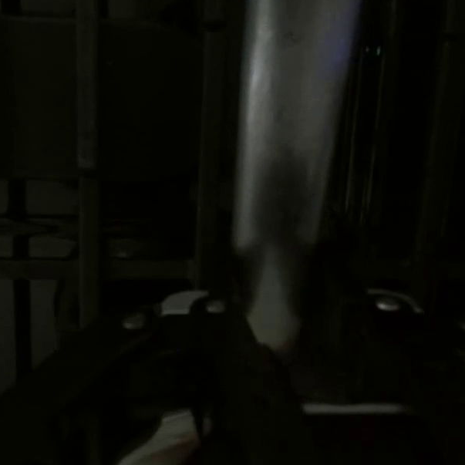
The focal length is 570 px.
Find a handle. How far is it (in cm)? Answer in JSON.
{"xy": [298, 89], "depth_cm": 13.3}
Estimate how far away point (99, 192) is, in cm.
24.0
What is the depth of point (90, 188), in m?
0.239
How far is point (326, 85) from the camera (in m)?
0.134
